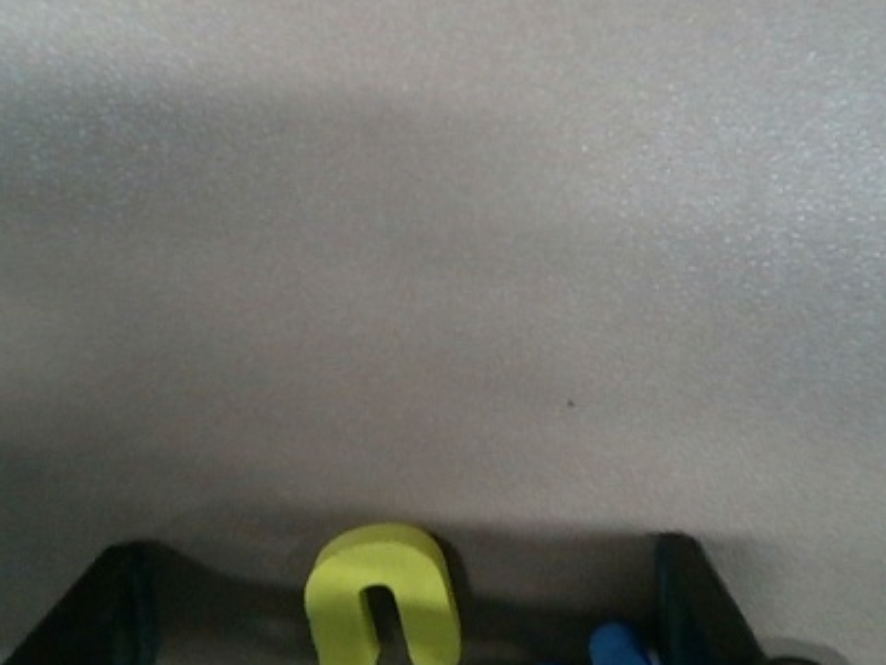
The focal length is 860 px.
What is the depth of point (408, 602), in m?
0.138
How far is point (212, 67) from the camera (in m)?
0.139
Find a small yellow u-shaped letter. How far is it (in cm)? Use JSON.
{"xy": [395, 558], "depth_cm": 13.7}
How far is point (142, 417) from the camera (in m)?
0.144
